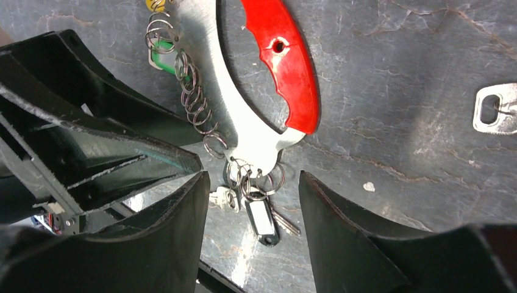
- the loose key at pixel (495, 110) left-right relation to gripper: Right
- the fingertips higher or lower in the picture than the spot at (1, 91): Lower
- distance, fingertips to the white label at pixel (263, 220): 75 millimetres
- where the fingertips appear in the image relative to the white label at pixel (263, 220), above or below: Above
